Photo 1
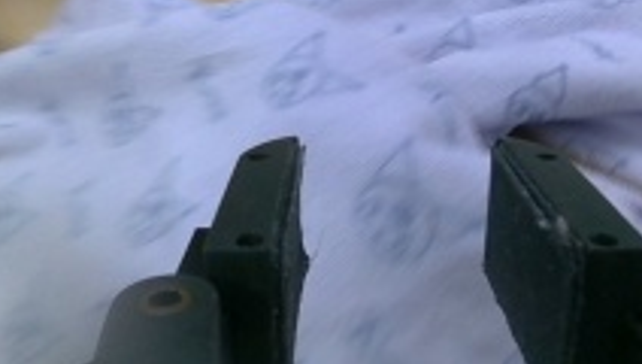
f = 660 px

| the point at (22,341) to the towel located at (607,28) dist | 8.9 in. |
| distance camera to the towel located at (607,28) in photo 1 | 9.5 in. |
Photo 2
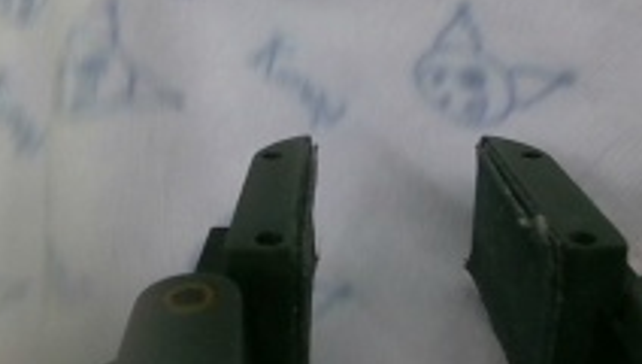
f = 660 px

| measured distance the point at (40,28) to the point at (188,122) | 2.0 in. |
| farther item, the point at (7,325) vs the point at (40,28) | The point at (40,28). |
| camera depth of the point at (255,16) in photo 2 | 6.5 in. |
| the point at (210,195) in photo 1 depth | 8.5 in. |
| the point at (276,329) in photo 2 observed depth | 3.0 in. |
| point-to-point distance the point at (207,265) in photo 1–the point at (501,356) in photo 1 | 5.1 in. |
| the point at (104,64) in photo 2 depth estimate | 6.4 in. |
